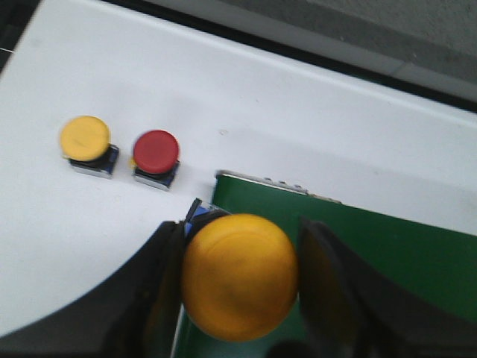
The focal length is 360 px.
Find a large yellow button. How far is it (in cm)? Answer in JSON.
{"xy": [239, 283], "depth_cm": 10.9}
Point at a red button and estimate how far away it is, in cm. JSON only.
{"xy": [156, 148], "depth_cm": 29.7}
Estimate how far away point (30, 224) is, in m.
0.330
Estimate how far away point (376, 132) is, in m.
0.428
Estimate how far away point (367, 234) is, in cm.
31.6
